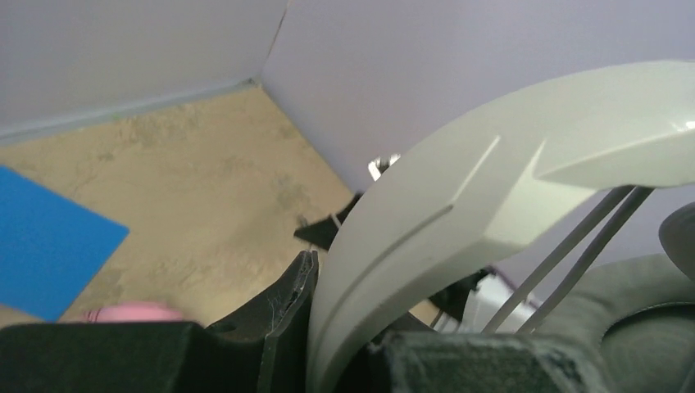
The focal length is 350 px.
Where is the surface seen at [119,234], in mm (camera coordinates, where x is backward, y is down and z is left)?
(-552, 55, 370)

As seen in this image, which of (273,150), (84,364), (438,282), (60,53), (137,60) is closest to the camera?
(84,364)

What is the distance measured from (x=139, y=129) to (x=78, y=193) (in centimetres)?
16.9

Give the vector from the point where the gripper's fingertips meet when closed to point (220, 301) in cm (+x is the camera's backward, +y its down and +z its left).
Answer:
(-43.0, 14.3, 21.1)

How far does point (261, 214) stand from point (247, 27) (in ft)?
1.329

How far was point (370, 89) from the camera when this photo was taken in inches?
29.55

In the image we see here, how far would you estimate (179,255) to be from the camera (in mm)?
584

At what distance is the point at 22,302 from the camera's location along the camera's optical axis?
452 millimetres

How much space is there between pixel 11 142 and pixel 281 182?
0.443 metres

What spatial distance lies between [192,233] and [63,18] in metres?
0.359

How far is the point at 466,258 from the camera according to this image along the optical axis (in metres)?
0.058

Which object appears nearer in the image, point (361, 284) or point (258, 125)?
point (361, 284)

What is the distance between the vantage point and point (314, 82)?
0.829 m

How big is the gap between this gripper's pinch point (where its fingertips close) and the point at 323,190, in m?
0.675

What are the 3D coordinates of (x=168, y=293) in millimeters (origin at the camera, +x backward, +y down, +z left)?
(-545, 146, 288)

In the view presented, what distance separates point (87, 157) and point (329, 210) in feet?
1.509

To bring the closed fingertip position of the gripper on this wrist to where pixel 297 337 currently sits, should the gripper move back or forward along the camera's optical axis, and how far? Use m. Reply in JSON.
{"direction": "back", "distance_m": 0.081}

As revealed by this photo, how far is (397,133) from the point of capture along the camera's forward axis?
0.757 metres

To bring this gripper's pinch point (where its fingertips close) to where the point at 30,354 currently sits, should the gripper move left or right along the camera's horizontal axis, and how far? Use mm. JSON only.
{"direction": "left", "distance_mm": 21}

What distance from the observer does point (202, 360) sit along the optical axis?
3.4 centimetres

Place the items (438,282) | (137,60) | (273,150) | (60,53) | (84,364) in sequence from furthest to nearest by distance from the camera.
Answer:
(273,150), (137,60), (60,53), (438,282), (84,364)

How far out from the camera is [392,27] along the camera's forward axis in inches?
26.24

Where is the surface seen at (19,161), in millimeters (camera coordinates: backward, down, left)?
(-537, -59, 514)

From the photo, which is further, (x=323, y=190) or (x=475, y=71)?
(x=323, y=190)

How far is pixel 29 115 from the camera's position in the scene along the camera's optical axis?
0.564m

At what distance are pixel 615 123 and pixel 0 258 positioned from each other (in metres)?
0.655

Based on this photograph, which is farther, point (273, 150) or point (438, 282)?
point (273, 150)
